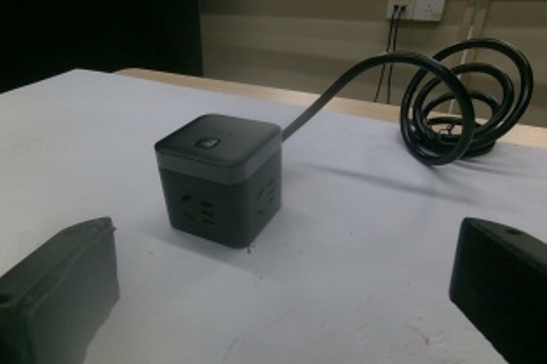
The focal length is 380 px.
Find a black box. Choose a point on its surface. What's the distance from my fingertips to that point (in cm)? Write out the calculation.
Where the fingertips would meet: at (280, 230), depth ~ 11.2 cm
Black box: at (218, 155), depth ~ 20.0 cm
Ahead = object depth - fingertip depth = 20.0 - 11.2 = 8.8 cm
Right of the fingertips ~ -2.5 cm
Down from the fingertips ~ -3.4 cm
Distance = sqrt(ahead**2 + right**2 + down**2) = sqrt(8.8**2 + (-2.5)**2 + (-3.4)**2) = 9.8 cm
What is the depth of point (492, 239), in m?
0.071
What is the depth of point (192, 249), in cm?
22.6
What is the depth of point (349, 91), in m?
1.416
